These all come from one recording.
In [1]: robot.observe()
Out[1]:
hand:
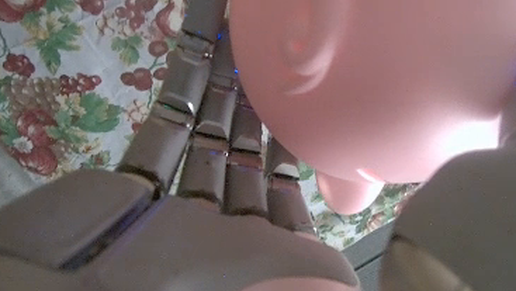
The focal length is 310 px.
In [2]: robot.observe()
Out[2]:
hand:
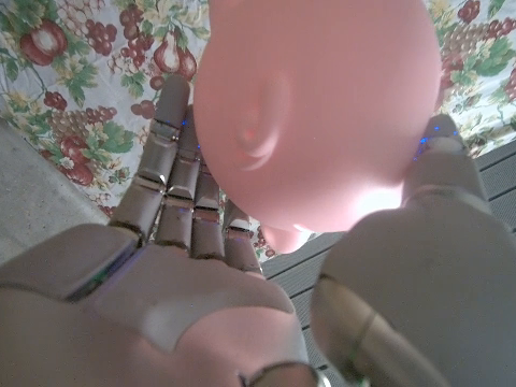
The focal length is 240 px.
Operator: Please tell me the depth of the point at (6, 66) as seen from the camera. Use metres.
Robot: 0.492 m.
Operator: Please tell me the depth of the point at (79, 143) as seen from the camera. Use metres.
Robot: 0.585 m.
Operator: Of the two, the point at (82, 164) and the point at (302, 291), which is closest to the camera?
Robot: The point at (82, 164).
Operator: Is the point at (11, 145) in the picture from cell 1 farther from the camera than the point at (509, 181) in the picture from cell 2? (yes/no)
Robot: No.
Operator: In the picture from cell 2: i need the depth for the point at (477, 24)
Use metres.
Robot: 0.565 m.
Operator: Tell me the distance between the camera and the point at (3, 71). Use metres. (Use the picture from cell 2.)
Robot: 0.495 m.
